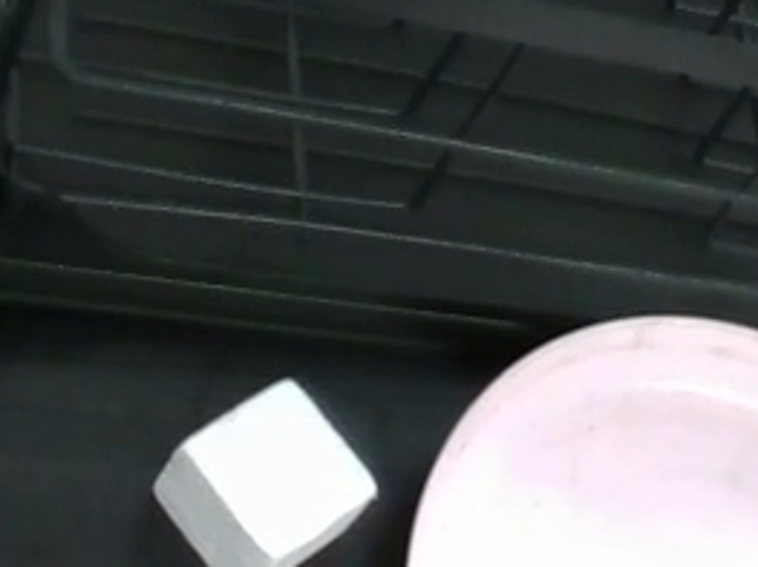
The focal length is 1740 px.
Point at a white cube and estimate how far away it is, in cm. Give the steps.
Location: (257, 487)
Edge pixels: (190, 543), (336, 431)
Apparent span = √((336 − 190)² + (543 − 431)²) = 184 px
Physical span ≈ 4.2 cm
Depth = focal length × physical span / apparent span = 1740 × 4.2 / 184 = 39.7 cm
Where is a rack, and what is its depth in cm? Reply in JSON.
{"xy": [315, 44], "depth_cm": 51.0}
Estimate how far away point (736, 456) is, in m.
0.492
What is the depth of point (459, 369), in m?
0.475
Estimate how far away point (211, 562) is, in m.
0.408
